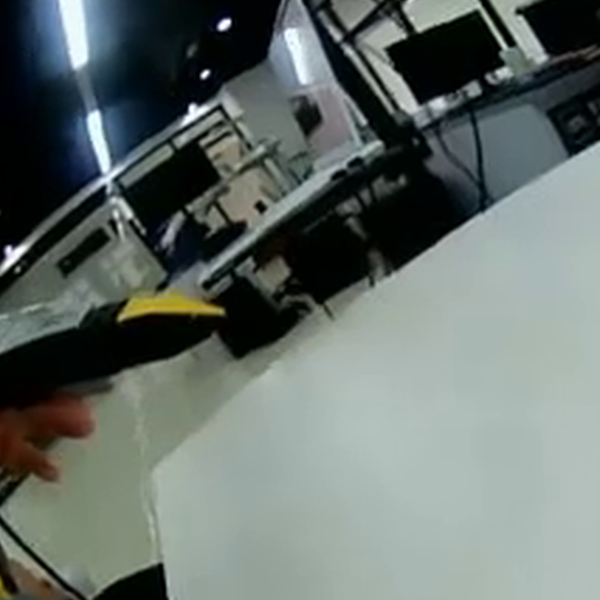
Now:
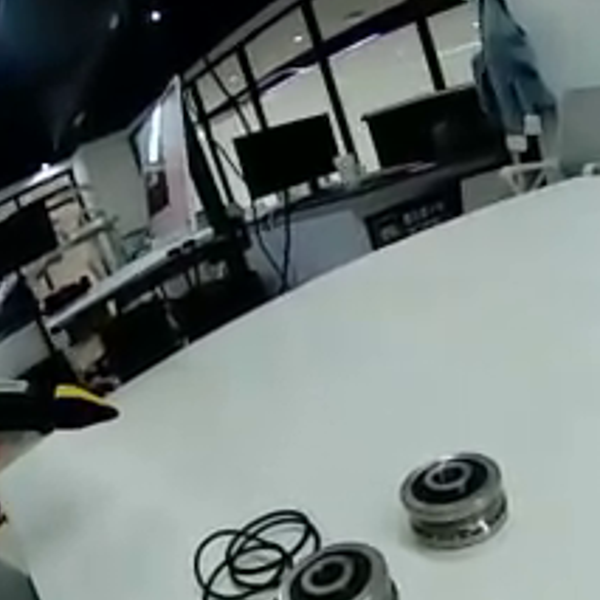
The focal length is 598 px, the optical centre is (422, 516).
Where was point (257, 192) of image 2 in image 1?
[424, 97]
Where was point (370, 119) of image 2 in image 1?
[525, 11]
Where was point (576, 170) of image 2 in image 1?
out of view
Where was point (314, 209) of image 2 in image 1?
[490, 107]
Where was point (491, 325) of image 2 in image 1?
out of view
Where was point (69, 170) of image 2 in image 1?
[218, 106]
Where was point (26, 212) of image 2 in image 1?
[183, 153]
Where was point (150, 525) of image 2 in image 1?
out of view
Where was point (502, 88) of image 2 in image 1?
out of view
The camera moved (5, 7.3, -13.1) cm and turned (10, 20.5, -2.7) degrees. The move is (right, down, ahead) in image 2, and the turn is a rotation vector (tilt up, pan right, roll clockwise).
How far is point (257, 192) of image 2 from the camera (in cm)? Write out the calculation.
Match in image 1: (424, 97)
Lens distortion: too large to triangulate
Estimated depth ≈ 240.8 cm
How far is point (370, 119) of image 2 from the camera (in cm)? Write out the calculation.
Match in image 1: (525, 11)
Lens distortion: too large to triangulate
Estimated depth ≈ 308.6 cm
